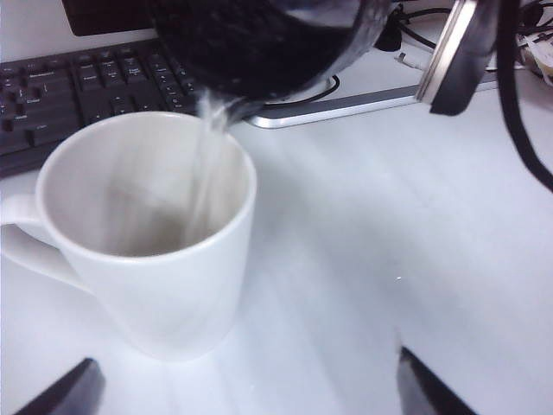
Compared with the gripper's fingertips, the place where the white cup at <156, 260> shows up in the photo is higher.
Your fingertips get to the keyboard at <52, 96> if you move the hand 7 in to the left, 0 in up and 10 in forward.
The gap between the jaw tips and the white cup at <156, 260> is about 2 in.
